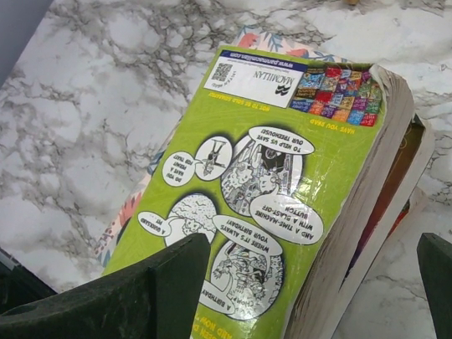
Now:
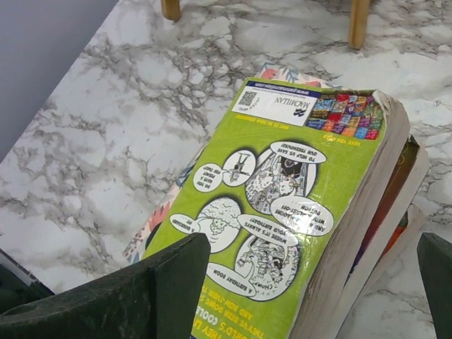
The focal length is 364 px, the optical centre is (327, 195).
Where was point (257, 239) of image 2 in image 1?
[235, 246]
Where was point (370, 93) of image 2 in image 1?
[366, 68]
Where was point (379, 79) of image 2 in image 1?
[377, 39]
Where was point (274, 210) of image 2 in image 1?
[254, 211]
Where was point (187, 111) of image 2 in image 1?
[166, 79]
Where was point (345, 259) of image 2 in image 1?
[338, 268]
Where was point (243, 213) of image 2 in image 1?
[218, 213]
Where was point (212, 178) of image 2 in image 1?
[183, 170]
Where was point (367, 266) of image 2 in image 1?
[364, 264]
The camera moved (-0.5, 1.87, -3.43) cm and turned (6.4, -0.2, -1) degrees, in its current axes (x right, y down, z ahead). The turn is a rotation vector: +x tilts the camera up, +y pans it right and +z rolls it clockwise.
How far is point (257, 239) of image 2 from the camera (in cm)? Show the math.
In image 1: (235, 246)
Lens distortion: small
With the camera's turn undone = (235, 246) rotated by (-6.4, 0.2, 1) degrees = (233, 287)
Parallax in y = 287 − 239 = 48 px
Pixels from centre = 287 − 195 = 92 px
Depth = (focal length × move down − pixels from centre × move ahead) ÷ parallax = (364 × 1.87 − 92 × (-3.43)) ÷ 48 = (680.68 − (-315.56)) ÷ 48 = 996.24 ÷ 48 = 20.8 cm
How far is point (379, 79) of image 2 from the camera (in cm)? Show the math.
In image 1: (377, 39)
Lens distortion: small
With the camera's turn undone = (377, 39) rotated by (-6.4, 0.2, 1) degrees = (379, 86)
Parallax in y = 86 − 79 = 7 px, too small to triangulate
Estimated depth ≈ 45.2 cm
